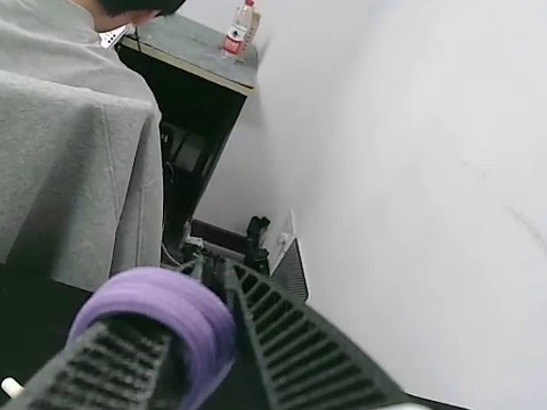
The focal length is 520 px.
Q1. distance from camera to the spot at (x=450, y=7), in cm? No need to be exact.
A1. approximately 118 centimeters

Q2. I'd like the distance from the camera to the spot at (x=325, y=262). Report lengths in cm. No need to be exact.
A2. approximately 133 centimeters

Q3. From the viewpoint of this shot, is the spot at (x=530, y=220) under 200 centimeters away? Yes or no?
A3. yes

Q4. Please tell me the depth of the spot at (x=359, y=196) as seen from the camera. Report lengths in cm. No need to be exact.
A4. approximately 128 centimeters

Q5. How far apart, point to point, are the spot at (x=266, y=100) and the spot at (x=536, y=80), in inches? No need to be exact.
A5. approximately 46 inches

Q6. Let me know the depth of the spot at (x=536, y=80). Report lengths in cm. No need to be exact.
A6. approximately 82 centimeters

